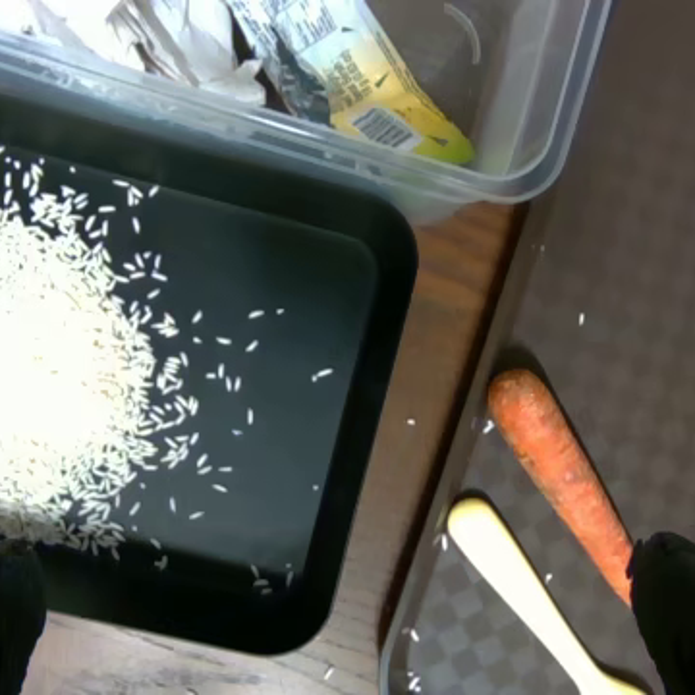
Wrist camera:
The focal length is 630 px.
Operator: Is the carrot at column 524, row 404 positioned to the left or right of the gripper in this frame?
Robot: Easy: right.
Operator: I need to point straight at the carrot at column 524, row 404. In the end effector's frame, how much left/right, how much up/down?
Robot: It's 0.082 m right and 0.068 m down in the gripper's frame.
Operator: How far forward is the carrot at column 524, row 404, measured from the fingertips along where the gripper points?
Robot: Roughly 0.161 m.
